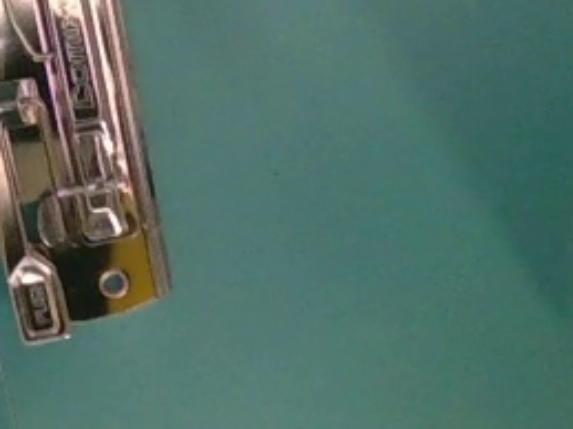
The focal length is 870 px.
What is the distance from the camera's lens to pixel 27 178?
150 mm

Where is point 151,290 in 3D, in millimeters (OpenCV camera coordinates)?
(-25, 14, 163)

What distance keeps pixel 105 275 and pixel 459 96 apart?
0.08 meters

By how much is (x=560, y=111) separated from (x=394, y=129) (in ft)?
0.12

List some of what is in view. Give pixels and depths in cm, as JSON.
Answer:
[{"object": "metal clip", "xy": [43, 80], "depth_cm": 14.9}]

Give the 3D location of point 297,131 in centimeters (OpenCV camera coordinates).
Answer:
(0.2, -1.6, 17.2)

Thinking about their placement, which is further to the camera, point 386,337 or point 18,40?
point 386,337

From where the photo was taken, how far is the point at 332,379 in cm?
18.3

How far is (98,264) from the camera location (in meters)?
0.16

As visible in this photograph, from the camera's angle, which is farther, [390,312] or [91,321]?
[390,312]

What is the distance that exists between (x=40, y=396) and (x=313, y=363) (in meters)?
0.06

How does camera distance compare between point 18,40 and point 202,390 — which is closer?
point 18,40

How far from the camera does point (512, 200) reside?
19.0cm

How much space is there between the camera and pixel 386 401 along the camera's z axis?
0.19 metres

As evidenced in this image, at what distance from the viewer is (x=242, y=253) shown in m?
0.17

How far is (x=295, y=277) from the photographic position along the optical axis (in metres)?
0.18

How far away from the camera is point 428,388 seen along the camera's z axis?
190 millimetres
